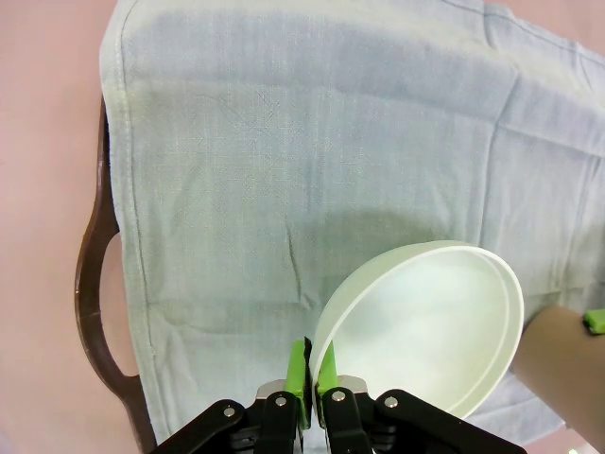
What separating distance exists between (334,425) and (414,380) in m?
0.113

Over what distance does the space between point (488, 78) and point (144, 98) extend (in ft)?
0.622

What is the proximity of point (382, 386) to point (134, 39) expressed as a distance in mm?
224

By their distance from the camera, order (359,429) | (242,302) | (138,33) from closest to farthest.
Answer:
(359,429)
(138,33)
(242,302)

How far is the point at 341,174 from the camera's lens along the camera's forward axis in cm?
16.9

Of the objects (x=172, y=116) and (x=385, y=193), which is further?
(x=385, y=193)

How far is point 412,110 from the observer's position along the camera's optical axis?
16.7 cm

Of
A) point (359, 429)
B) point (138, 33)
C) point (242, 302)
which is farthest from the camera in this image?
point (242, 302)

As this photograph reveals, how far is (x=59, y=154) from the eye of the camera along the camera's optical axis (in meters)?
0.134

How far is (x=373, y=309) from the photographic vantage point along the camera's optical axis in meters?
0.175

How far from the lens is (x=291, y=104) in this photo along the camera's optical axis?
155mm

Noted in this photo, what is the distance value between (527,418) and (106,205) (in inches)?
16.17

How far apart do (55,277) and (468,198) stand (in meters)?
0.238

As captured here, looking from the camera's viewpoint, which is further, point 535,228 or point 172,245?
point 535,228

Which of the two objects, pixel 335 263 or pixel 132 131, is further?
pixel 335 263

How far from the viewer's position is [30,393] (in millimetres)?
163

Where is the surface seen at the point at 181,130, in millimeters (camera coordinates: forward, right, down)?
(149, -54, -49)

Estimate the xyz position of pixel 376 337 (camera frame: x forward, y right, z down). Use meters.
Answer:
(0.179, 0.043, 0.056)

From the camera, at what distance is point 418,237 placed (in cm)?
18.7

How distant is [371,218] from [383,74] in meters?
0.076

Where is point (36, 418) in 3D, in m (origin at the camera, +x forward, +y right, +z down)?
(0.169, -0.189, 0.133)

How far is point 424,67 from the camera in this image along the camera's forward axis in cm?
16.1

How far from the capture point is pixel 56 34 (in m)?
0.118
